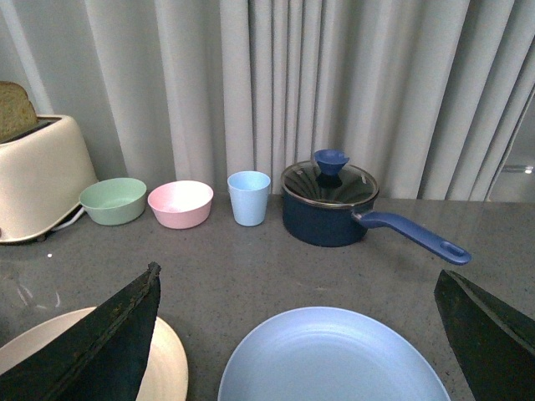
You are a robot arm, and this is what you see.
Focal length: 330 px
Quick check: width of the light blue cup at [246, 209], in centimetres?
6.2 cm

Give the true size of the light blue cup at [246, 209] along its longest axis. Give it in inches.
4.1 in

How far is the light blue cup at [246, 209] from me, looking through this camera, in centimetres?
57.6 cm

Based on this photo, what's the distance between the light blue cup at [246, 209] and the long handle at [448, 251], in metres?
0.314 m

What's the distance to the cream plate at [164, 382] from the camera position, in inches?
13.0 in

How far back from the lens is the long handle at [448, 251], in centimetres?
40.9 cm

